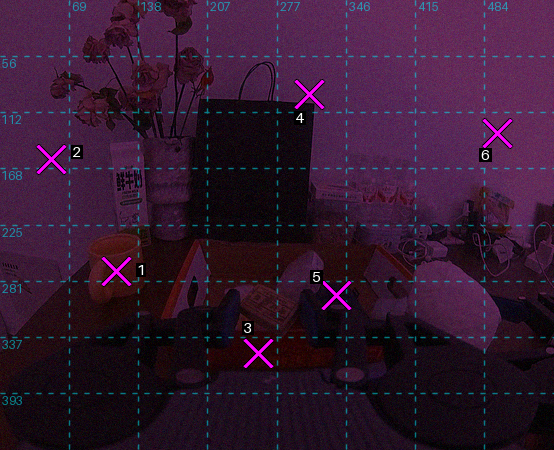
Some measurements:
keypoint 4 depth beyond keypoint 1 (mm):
273
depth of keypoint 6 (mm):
678
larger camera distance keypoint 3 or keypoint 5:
keypoint 5
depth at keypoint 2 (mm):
622
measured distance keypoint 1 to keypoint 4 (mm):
584
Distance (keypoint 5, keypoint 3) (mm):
155
